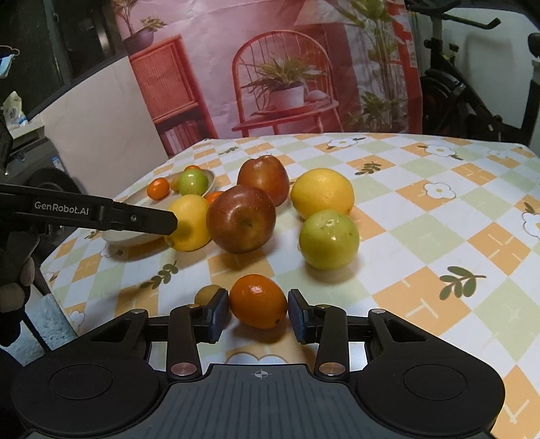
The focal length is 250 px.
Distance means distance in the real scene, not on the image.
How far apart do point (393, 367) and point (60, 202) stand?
0.164 metres

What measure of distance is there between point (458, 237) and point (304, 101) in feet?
2.981

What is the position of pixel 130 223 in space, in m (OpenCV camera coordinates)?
(-0.092, -0.009, 0.164)

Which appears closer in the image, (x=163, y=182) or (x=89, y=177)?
(x=163, y=182)

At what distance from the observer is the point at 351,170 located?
0.325m

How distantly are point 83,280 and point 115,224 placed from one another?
217 mm

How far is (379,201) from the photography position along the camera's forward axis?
251 mm

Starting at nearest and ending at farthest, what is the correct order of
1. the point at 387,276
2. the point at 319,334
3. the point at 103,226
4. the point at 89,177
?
the point at 319,334 < the point at 103,226 < the point at 387,276 < the point at 89,177

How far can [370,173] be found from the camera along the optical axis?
0.307 metres

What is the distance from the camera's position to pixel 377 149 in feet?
1.192

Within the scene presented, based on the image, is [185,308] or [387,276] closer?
[185,308]

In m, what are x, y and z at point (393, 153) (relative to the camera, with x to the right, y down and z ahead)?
(0.212, -0.131, 0.339)

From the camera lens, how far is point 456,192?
223 millimetres

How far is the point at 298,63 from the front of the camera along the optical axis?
31.81 inches

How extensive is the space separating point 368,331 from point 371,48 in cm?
119.6

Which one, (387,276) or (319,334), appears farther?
(387,276)

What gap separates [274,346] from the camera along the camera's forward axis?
0.515 feet

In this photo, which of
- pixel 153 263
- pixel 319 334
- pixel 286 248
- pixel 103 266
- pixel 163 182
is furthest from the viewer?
pixel 163 182

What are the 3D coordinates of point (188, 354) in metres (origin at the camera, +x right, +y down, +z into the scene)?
(-0.020, 0.034, 0.065)

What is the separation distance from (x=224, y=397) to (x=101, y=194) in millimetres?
1495

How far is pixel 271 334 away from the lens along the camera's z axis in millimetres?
165

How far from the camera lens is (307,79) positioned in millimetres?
849

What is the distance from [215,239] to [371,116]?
1.086m
